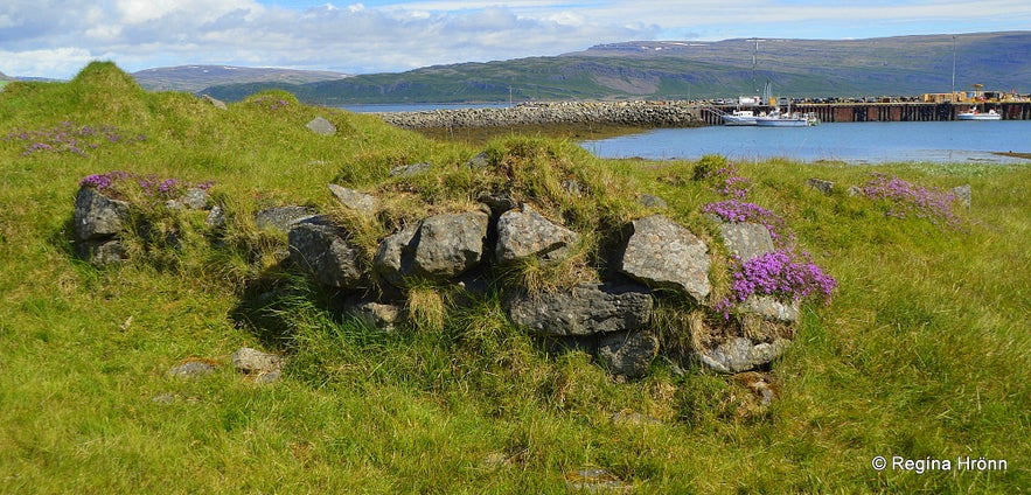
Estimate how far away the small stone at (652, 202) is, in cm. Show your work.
Opposite edges: (637, 199), (667, 204)
True size ≈ 36.6 cm
Size in pixels = √((667 − 637)² + (204 − 199)²) = 30 px
Focal length ≈ 680 px
Distance = focal length × true size ÷ size in pixels = 680 × 36.6 ÷ 30 = 829.6 cm
